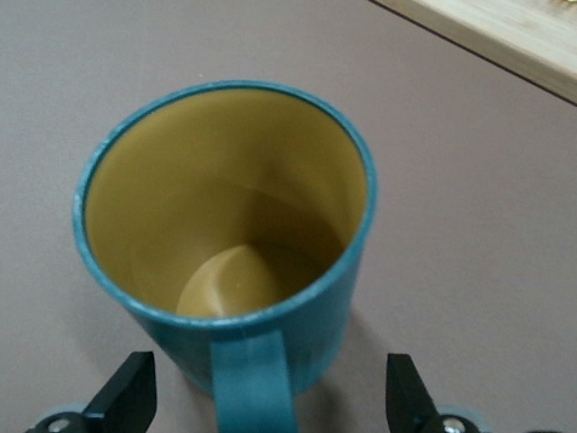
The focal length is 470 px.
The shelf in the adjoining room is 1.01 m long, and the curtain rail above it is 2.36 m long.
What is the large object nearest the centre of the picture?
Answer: A blue mug
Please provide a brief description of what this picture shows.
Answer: An empty blue mug with a yellowish interior stands on a greyish surface, with two black gripper fingertips at the bottom and the edge of a pale wooden item at the upper right.
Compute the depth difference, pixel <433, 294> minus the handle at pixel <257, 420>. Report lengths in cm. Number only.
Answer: 10.6
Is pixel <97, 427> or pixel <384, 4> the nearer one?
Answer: pixel <97, 427>
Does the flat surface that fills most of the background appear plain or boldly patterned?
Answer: Plain
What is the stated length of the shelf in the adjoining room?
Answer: 1.01 m
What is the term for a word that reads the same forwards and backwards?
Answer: Such a word is called a palindrome.
